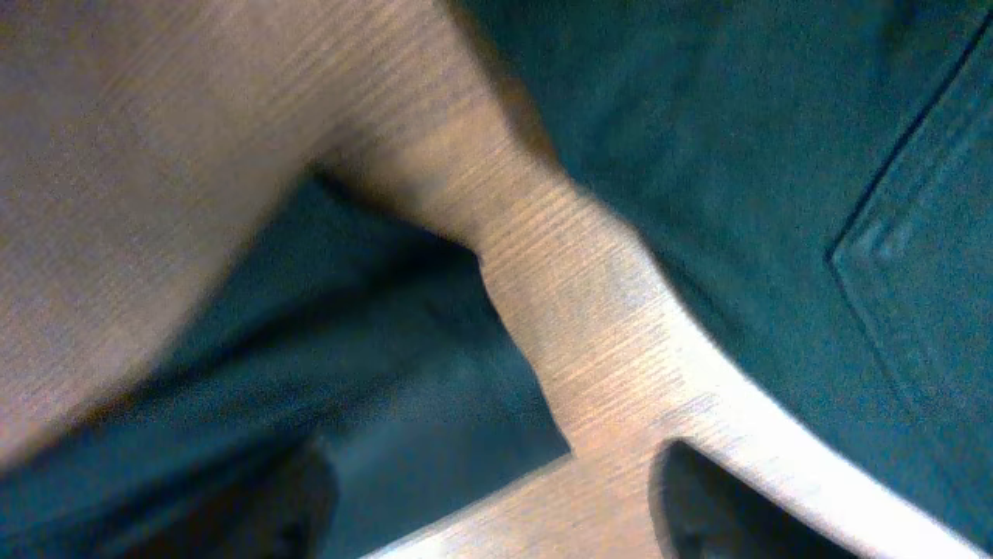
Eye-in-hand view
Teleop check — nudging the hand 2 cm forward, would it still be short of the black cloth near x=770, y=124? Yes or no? yes
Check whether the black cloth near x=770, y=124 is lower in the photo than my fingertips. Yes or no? no
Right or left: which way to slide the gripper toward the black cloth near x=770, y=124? right
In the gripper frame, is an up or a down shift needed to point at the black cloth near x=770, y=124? up
